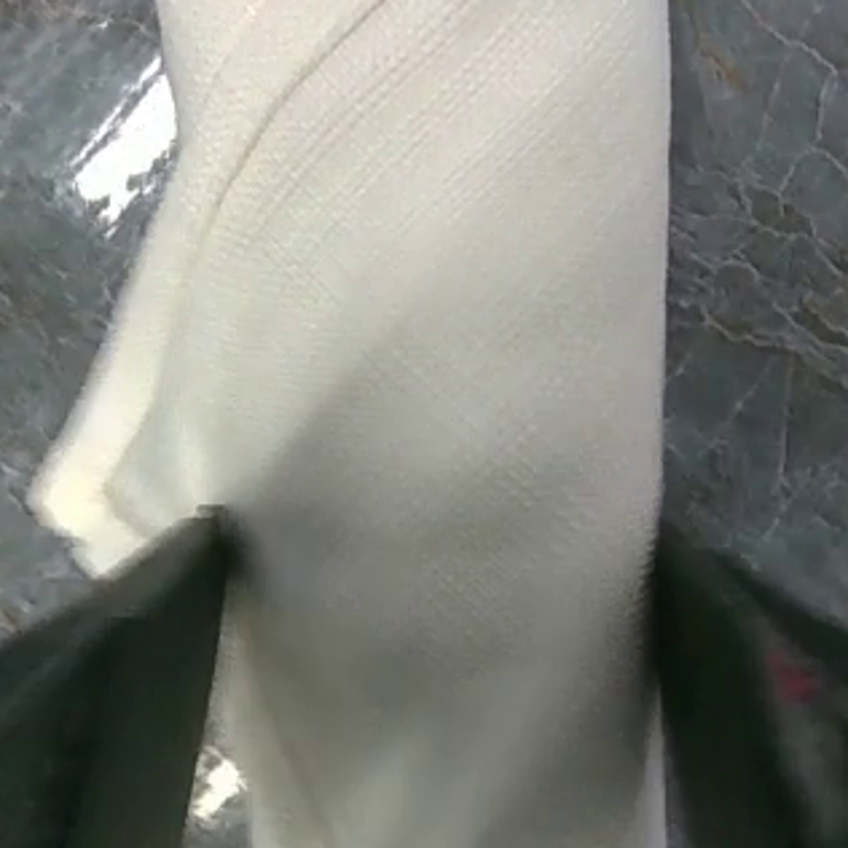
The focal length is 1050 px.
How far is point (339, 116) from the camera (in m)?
0.132
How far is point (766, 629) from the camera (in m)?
0.101
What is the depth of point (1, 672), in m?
0.092
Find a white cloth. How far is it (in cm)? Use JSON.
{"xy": [387, 336], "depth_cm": 13.3}
